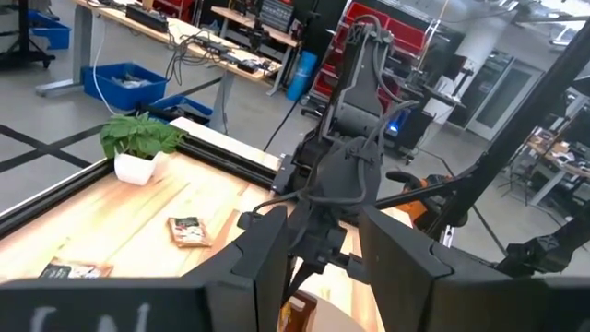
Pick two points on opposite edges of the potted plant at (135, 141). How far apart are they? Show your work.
Physical span ≈ 11.6 cm
Edges: (114, 166), (154, 120)
Span in the image = sqrt((154 - 114)^2 + (166 - 120)^2) = 61 px
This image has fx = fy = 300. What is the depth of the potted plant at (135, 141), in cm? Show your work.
Distance from the camera = focal length * physical span / span in the image = 300 * 11.6 / 61 = 57.0 cm
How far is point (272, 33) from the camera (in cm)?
409.3
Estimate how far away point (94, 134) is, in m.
2.060
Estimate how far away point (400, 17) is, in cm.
410.9
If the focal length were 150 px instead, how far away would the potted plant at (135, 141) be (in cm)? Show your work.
Distance from the camera = focal length * physical span / span in the image = 150 * 11.6 / 61 = 28.5 cm
